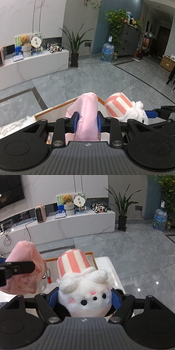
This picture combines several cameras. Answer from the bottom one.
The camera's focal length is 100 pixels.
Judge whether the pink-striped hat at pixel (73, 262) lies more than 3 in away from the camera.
yep

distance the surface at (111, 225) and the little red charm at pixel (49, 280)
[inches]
Somewhere around 52.4 in.

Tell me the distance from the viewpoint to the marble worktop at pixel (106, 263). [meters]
Approximately 0.439 m.

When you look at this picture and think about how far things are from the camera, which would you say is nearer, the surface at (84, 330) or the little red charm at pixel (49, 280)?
That would be the surface at (84, 330).

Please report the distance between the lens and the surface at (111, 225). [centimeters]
Roughly 144.5 cm.

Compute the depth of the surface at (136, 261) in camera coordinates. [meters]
Estimated at 1.015 m.

